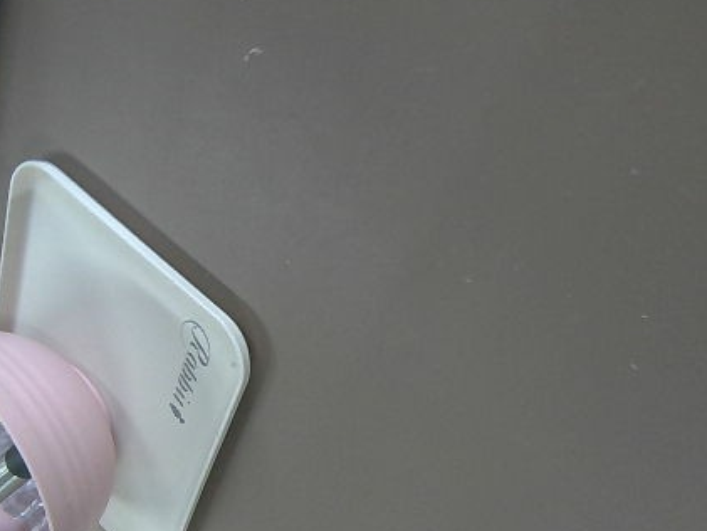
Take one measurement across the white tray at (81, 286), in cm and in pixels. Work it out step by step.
True span ≈ 25.6 cm
Opposite edges: (42, 161), (196, 504)
Span in the image = √((196 - 42)² + (504 - 161)²) = 376 px
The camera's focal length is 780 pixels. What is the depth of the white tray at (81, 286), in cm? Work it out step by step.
Distance from the camera = focal length · true span / span in the image = 780 · 25.6 / 376 = 53.1 cm
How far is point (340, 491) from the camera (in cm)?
48.8
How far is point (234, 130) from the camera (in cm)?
42.4
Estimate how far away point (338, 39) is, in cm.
36.9
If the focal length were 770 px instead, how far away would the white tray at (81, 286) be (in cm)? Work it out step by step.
Distance from the camera = focal length · true span / span in the image = 770 · 25.6 / 376 = 52.4 cm
